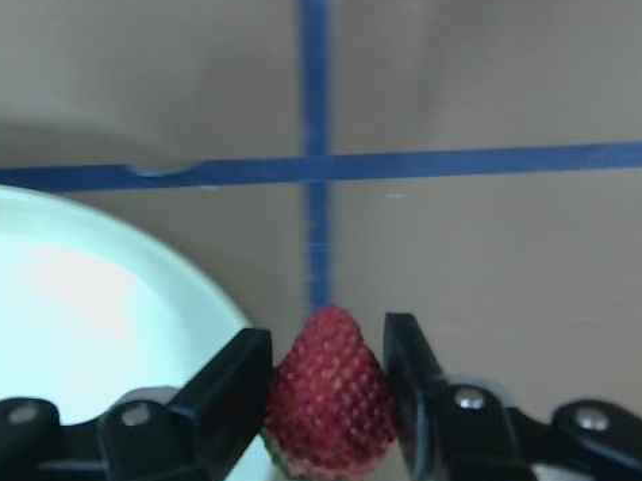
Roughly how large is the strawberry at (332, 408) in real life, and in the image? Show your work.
Physical span ≈ 3.2 cm
Endpoints: (288, 477), (369, 351)
Span in pixels = √((369 - 288)² + (477 - 351)²) = 150 px
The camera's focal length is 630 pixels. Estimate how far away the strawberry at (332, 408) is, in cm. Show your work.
Distance = focal length × physical span / span in pixels = 630 × 3.2 / 150 = 13.4 cm
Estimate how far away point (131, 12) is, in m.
0.20
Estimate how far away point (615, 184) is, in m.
0.23
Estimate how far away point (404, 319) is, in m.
0.15
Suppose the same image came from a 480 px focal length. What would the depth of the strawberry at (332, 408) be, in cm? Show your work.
Distance = focal length × physical span / span in pixels = 480 × 3.2 / 150 = 10.2 cm
